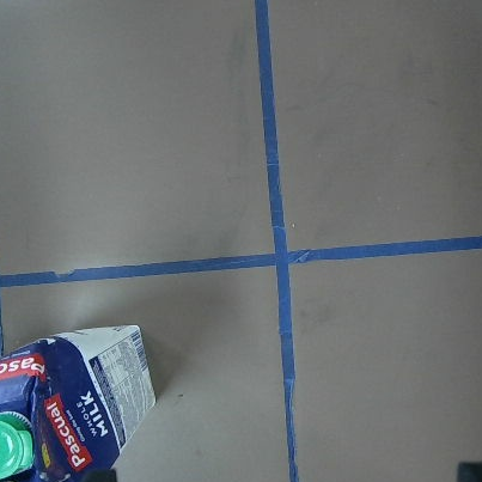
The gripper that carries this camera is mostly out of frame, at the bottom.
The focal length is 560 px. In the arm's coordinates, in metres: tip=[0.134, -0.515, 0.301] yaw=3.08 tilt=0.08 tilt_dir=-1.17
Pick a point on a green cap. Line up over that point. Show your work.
Green cap: at (2, 439)
Spot straight below the gripper: (274, 338)
Gap right in the image ≈ -0.133 m
Gap up in the image ≈ -0.020 m
Image right, in the arm's axes = (cos(yaw), sin(yaw)) = (cos(3.08), sin(3.08)) = (-0.998, 0.062)
Image up, in the arm's axes = (-sin(yaw), cos(yaw)) = (-0.062, -0.998)
Move = gap right * image right + gap up * image up = -0.133 * (-0.998, 0.062) + (-0.020) * (-0.062, -0.998) = (0.134, 0.012) m
Goal = tip + move = (0.134, -0.515) + (0.134, 0.012) = (0.268, -0.503) m
Length of the move = sqrt(0.134^2 + 0.012^2) = 0.135 m
Lined up already (within 0.02 m)? 0.135 >= 0.02, so no
